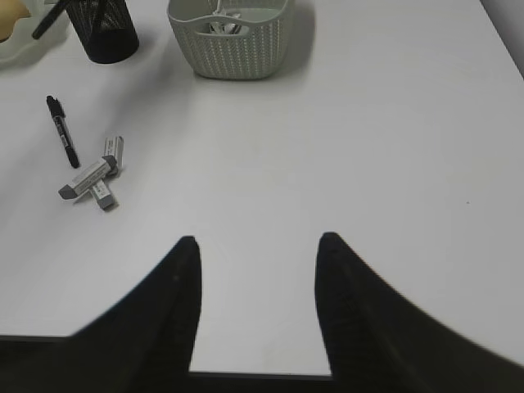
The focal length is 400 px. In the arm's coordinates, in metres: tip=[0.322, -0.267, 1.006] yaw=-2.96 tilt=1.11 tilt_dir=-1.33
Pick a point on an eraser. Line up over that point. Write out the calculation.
Eraser: pixel (106, 164)
Going straight down, the gripper lands: below the picture
Offset right in the picture ≈ -0.181 m
Offset up in the picture ≈ 0.236 m
Picture right, in the arm's axes = (cos(yaw), sin(yaw)) = (cos(-2.96), sin(-2.96)) = (-0.984, -0.181)
Picture up, in the arm's axes = (-sin(yaw), cos(yaw)) = (0.181, -0.984)
Move = offset right × picture right + offset up × picture up = -0.181 × (-0.984, -0.181) + 0.236 × (0.181, -0.984) = (0.221, -0.199) m
Goal = tip + move = (0.322, -0.267) + (0.221, -0.199) = (0.543, -0.466) m
Distance to move = √(0.221² + (-0.199)²) = 0.297 m
Already lined up (within 0.02 m)? 0.297 ≥ 0.02, so no
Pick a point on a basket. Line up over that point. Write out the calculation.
Basket: pixel (251, 53)
Going straight down, the gripper lands: below the picture
Offset right in the picture ≈ -0.021 m
Offset up in the picture ≈ 0.374 m
Picture right, in the arm's axes = (cos(yaw), sin(yaw)) = (cos(-2.96), sin(-2.96)) = (-0.984, -0.181)
Picture up, in the arm's axes = (-sin(yaw), cos(yaw)) = (0.181, -0.984)
Move = offset right × picture right + offset up × picture up = -0.021 × (-0.984, -0.181) + 0.374 × (0.181, -0.984) = (0.088, -0.364) m
Goal = tip + move = (0.322, -0.267) + (0.088, -0.364) = (0.410, -0.631) m
Distance to move = √(0.088² + (-0.364)²) = 0.374 m
Already lined up (within 0.02 m)? 0.374 ≥ 0.02, so no
